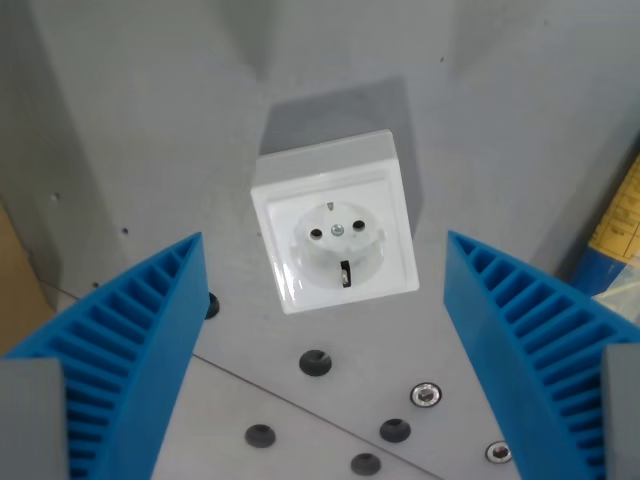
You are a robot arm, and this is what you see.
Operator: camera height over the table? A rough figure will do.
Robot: It's 28 centimetres up.
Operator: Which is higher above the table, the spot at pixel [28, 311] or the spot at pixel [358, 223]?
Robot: The spot at pixel [358, 223] is higher.
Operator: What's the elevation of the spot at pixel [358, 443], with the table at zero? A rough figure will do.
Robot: It's 0 centimetres up.
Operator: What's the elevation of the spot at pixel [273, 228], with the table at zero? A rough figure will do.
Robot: It's 5 centimetres up.
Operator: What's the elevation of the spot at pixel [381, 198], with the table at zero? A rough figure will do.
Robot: It's 5 centimetres up.
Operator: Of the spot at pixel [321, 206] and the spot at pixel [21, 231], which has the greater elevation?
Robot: The spot at pixel [321, 206] is higher.
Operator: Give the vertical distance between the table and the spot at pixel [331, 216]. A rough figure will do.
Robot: It's 4 centimetres up.
